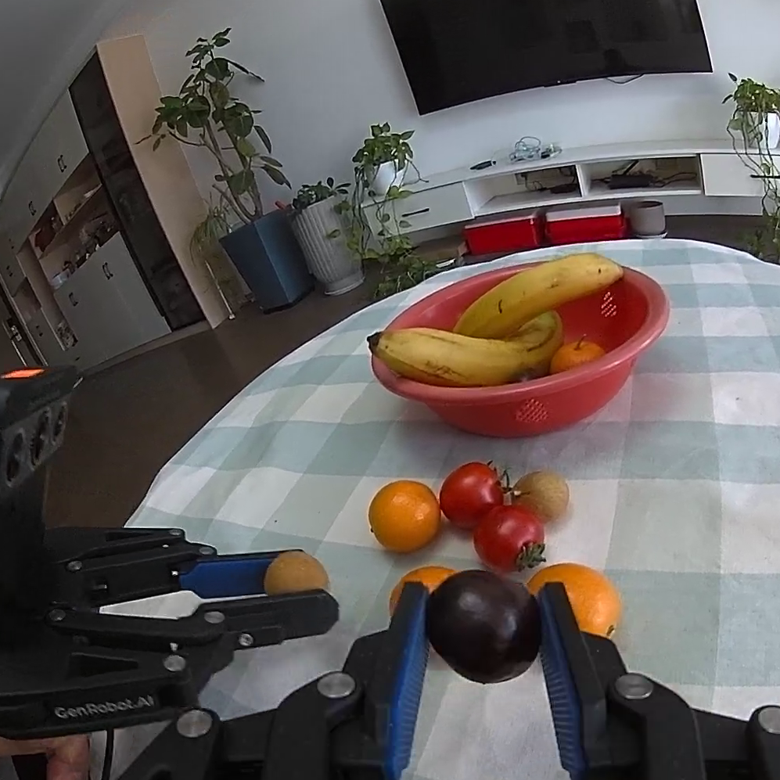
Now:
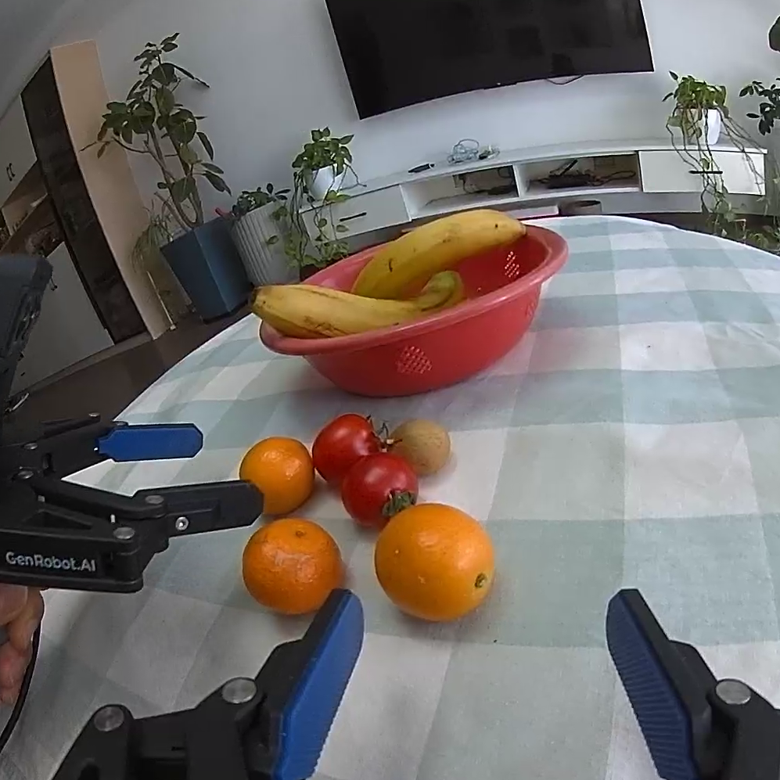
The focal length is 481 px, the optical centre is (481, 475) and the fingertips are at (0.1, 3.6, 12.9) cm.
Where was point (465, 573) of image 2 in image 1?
[600, 626]
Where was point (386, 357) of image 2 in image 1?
[507, 407]
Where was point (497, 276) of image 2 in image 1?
[595, 317]
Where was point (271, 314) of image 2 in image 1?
[392, 357]
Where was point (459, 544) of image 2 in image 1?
[593, 601]
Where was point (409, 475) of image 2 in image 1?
[537, 526]
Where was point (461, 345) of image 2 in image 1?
[576, 397]
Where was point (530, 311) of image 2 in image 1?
[634, 362]
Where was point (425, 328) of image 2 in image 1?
[550, 389]
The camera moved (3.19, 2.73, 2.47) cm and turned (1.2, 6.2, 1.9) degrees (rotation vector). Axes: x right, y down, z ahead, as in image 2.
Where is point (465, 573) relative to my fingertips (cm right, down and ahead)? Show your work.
Same point in image 1: (600, 626)
Lens distortion: too large to triangulate
Estimated depth: about 14.1 cm
Right of the camera = (x - centre x) * depth / focal length = (465 - 481) * 14.1 / 481 = -0.5 cm
Down from the camera = (y - centre y) * depth / focal length = (573 - 475) * 14.1 / 481 = 2.9 cm
Offset = (right, down, depth) - fingertips = (-0.5, 2.9, 14.1) - (0.1, 3.6, 12.9) = (-0.6, -0.7, 1.2) cm
Between the fingers? maybe
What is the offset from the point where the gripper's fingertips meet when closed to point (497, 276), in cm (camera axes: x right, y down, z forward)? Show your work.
Same point in image 1: (595, 317)
Lens distortion: small
With the camera's turn undone = (595, 317) rotated by (-1.2, -6.2, -1.9) degrees = (536, 328)
Parallax in y = 328 - 276 = 52 px
Pixels from centre = 328 - 475 = -147 px
Depth = (focal length * move down - pixels from centre * move ahead) / parallax = (481 * 2.73 - (-147) * 2.47) / 52 = (1313.13 - (-363.09)) / 52 = 1676.22 / 52 = 32.2 cm
Right of the camera: about 1.1 cm
Down from the camera: about -14.2 cm
Offset = (right, down, depth) - fingertips = (1.1, -14.2, 32.2) - (0.1, 3.6, 12.9) = (1.0, -17.8, 19.3) cm
Between the fingers? no
